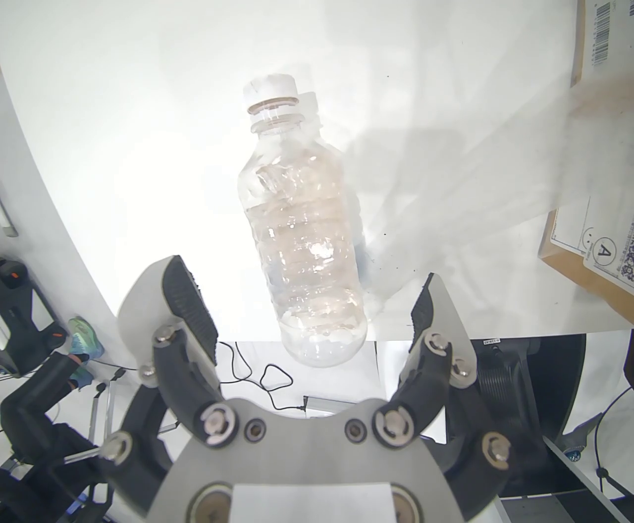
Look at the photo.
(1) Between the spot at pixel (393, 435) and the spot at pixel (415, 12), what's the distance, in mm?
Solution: About 205 mm.
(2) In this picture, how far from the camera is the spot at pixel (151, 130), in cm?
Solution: About 18.2 cm.
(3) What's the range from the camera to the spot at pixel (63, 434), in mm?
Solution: About 992 mm.
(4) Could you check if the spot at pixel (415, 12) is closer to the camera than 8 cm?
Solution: Nope.
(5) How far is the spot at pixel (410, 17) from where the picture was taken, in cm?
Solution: About 12.6 cm.
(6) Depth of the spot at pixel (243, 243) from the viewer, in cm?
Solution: About 21.0 cm.
